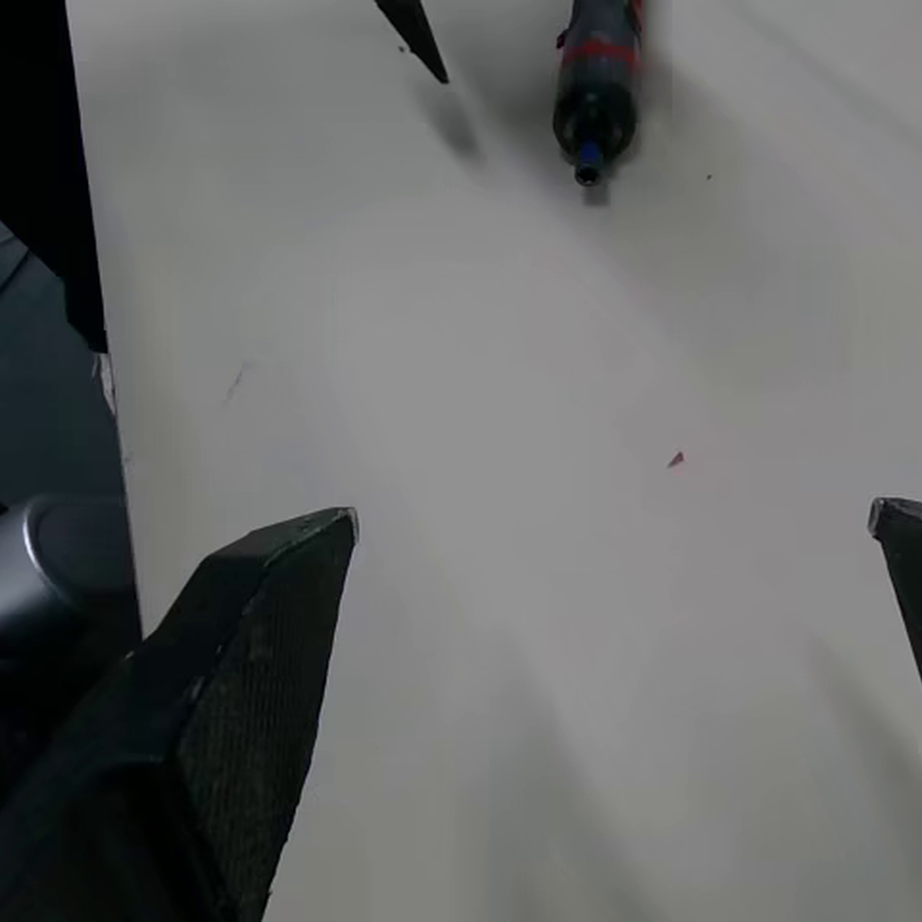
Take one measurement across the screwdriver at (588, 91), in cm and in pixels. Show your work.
Physical size ≈ 3.2 cm
Edge pixels: (555, 90), (638, 94)
Size in pixels = √((638 − 555)² + (94 − 90)²) = 83 px
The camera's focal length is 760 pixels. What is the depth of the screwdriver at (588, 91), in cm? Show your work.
Distance = focal length × physical size / size in pixels = 760 × 3.2 / 83 = 29.3 cm
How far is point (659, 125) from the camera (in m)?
0.316
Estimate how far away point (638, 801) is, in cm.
16.7
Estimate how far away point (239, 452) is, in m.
0.247
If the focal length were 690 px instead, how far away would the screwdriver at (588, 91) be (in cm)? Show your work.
Distance = focal length × physical size / size in pixels = 690 × 3.2 / 83 = 26.6 cm
